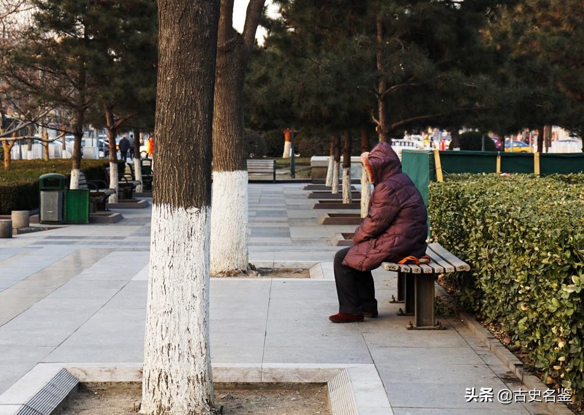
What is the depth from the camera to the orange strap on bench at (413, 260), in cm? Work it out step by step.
Edge pixels: (398, 262), (430, 259)
True size parallel to the image plane ~ 28.9 cm
Apparent size = sqrt((430 - 398)**2 + (262 - 259)**2) = 32 px
Focal length ~ 820 px
Depth = focal length * true size / apparent size = 820 * 28.9 / 32 = 740.6 cm
